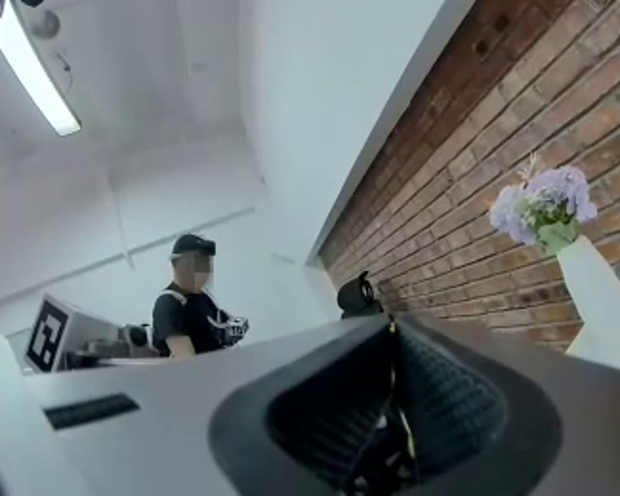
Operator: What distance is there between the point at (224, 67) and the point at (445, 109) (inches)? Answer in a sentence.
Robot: The distance of the point at (224, 67) from the point at (445, 109) is about 92.4in.
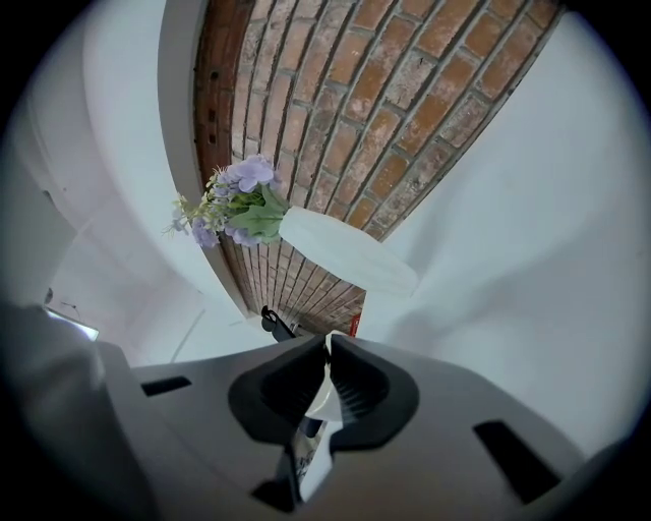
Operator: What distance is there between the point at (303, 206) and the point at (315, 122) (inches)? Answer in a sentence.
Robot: The distance of the point at (303, 206) from the point at (315, 122) is about 9.0in.
